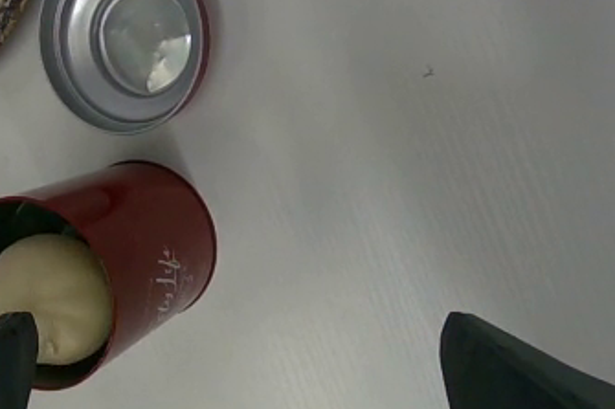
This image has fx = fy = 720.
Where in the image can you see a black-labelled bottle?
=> I don't see a black-labelled bottle.
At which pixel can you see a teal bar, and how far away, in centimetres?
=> I don't see any teal bar in this image.
